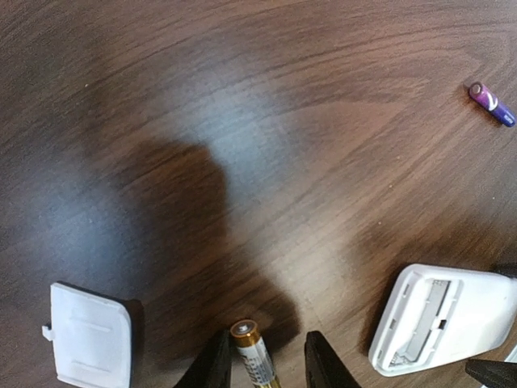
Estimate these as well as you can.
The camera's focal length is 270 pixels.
1. Reading this image like a line of Arabic text, which would you reach first, the gold-brown battery at (248, 339) or the purple battery at (480, 93)?
the purple battery
2. Should a person facing the camera turn left to look at the purple battery at (480, 93)?
yes
3. Sorting the purple battery at (480, 93) and the gold-brown battery at (248, 339) by pixel row counted from the top, smallest first, which ends up first in the list: the purple battery at (480, 93) or the gold-brown battery at (248, 339)?
the purple battery
